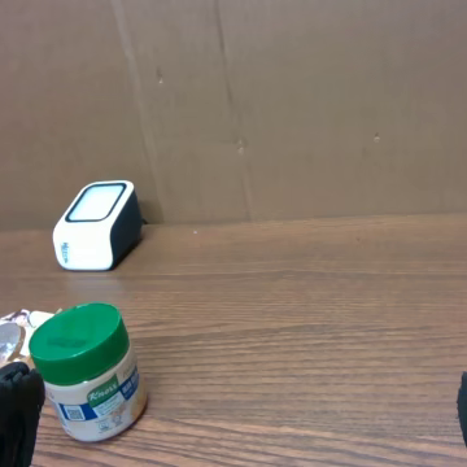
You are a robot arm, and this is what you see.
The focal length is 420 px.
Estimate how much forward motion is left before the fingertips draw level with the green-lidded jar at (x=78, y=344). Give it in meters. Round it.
In the pointing direction, the distance still to close between the jaws and the green-lidded jar at (x=78, y=344) is 0.16 m.
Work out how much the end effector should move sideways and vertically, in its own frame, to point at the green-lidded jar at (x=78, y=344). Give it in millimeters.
To line the gripper up with the green-lidded jar at (x=78, y=344) in its own frame, it should move 126 mm to the left and 121 mm down.
